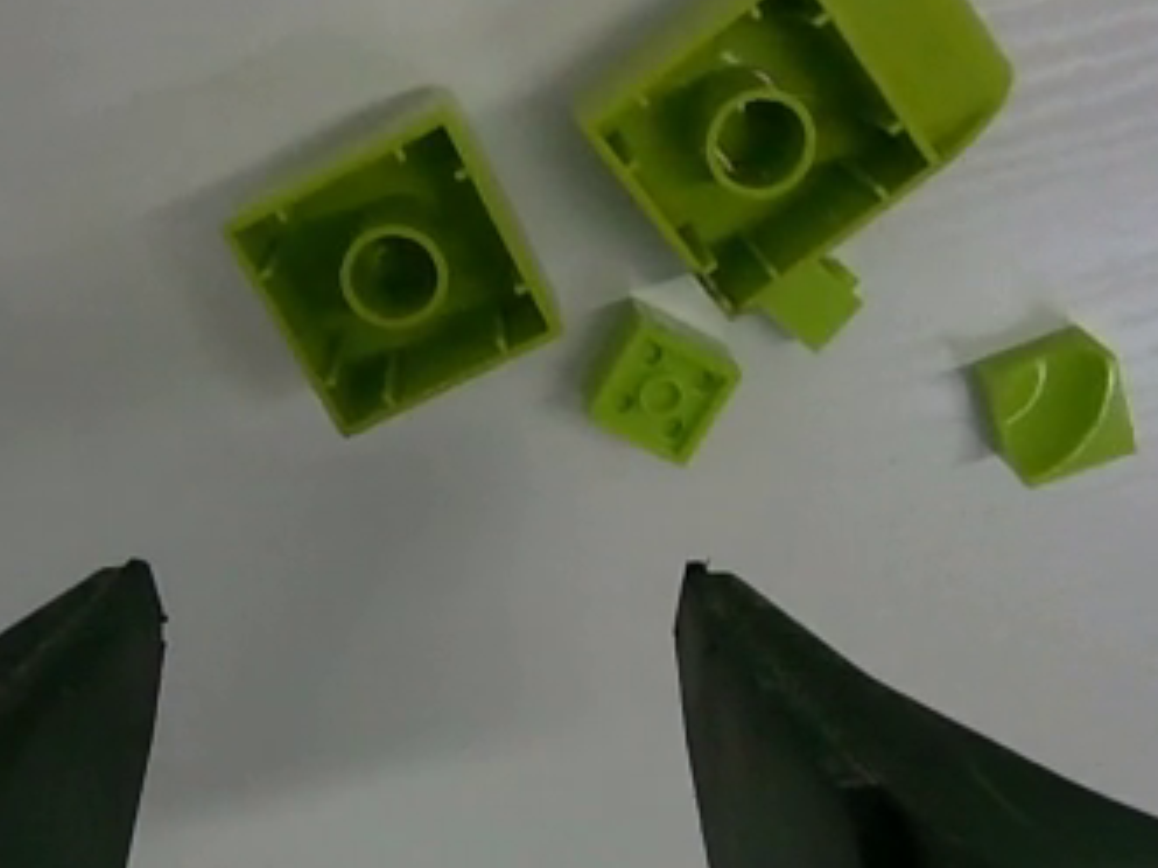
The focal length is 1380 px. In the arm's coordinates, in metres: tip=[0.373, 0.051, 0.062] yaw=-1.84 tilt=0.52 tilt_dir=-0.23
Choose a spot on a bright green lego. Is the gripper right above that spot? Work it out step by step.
Bright green lego: at (397, 271)
Spot straight below the gripper: (435, 428)
Error right in the image ≈ -0.004 m
Error up in the image ≈ 0.026 m
Image right, in the arm's axes = (cos(yaw), sin(yaw)) = (cos(-1.84), sin(-1.84)) = (-0.266, -0.964)
Image up, in the arm's axes = (-sin(yaw), cos(yaw)) = (0.964, -0.266)
Move = error right * image right + error up * image up = -0.004 * (-0.266, -0.964) + 0.026 * (0.964, -0.266) = (0.026, -0.003) m
Target = tip + move = (0.373, 0.051) + (0.026, -0.003) = (0.399, 0.048) m
Length of the move = sqrt(0.026^2 + (-0.003)^2) = 0.026 m
Lined up (within 0.02 m)? 0.026 >= 0.02, so no
